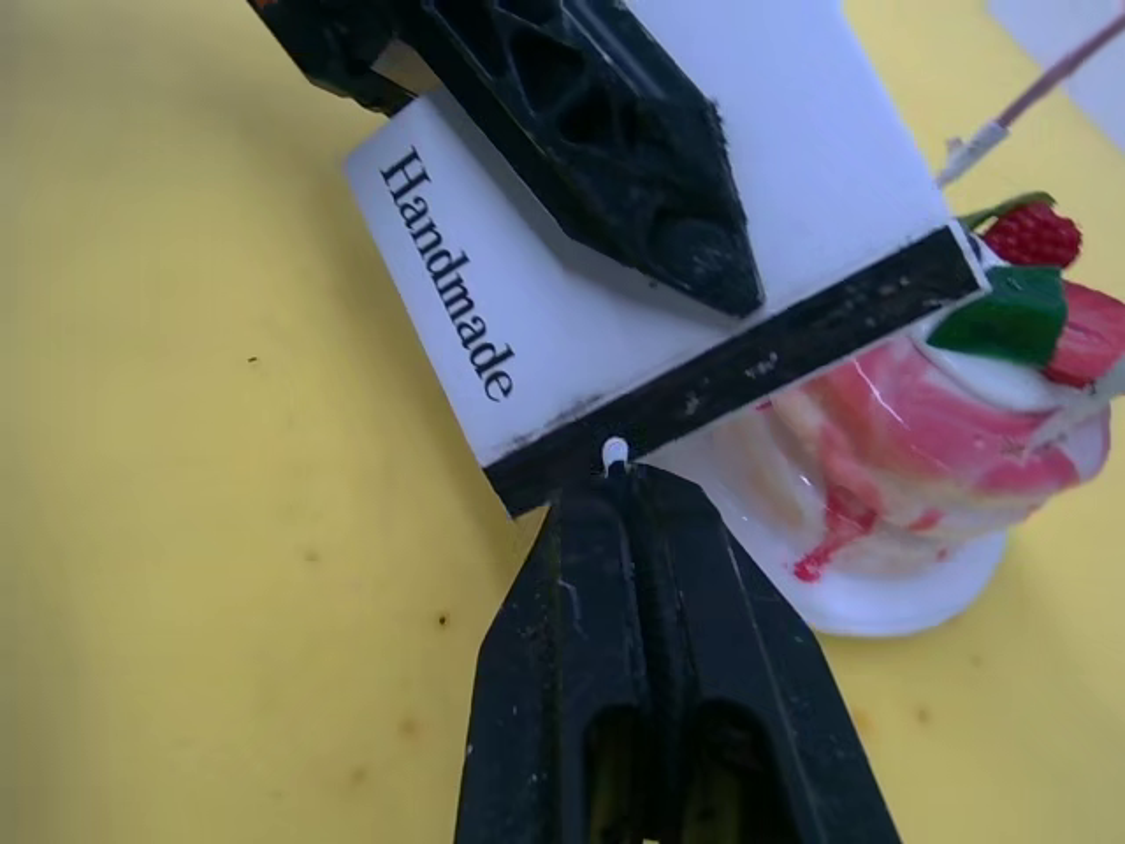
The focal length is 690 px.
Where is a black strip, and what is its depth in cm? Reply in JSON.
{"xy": [927, 276], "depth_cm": 9.6}
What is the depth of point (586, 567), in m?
0.071
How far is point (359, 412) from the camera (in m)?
0.186
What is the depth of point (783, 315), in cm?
10.2
